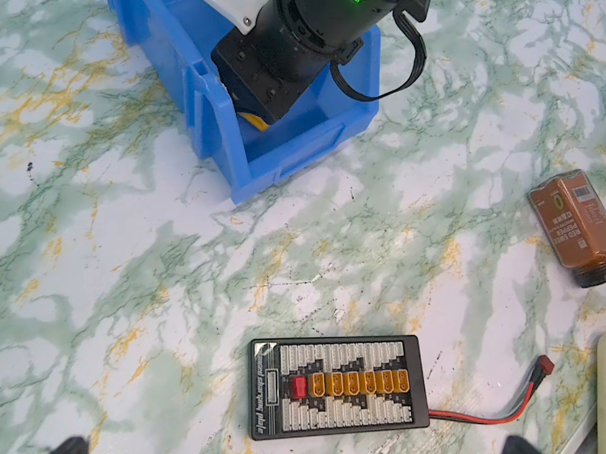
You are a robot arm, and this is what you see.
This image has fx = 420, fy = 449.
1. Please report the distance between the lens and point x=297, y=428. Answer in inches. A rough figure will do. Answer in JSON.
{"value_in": 12}
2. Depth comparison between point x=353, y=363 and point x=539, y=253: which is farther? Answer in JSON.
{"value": "point x=539, y=253"}
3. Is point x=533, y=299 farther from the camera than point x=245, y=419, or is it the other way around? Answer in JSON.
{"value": "point x=533, y=299"}
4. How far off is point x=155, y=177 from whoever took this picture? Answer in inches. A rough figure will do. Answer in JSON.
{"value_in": 14}
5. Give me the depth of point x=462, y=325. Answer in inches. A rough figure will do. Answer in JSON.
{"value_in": 15}
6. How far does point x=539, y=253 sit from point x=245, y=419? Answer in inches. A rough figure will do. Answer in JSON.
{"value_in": 13}
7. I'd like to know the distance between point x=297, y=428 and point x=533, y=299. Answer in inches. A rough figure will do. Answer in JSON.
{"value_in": 10}
